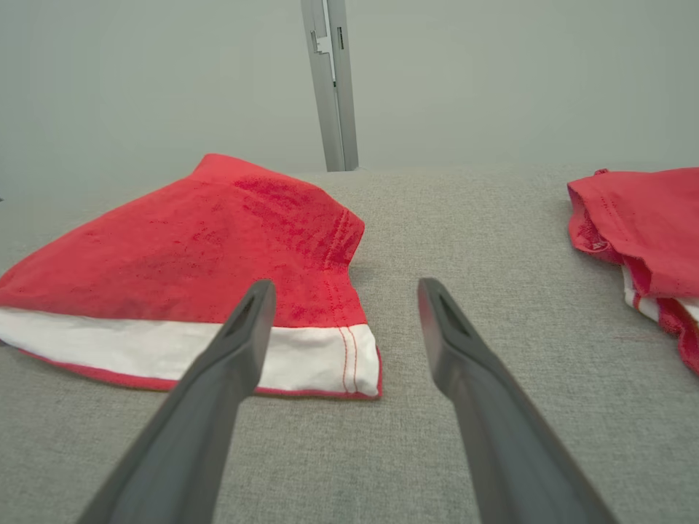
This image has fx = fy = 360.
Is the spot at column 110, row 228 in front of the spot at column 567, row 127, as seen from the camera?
yes
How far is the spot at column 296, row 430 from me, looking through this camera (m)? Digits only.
0.184
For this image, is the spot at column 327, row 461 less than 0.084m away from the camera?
no
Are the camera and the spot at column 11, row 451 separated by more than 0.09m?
yes
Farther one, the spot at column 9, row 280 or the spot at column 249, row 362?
spot at column 9, row 280
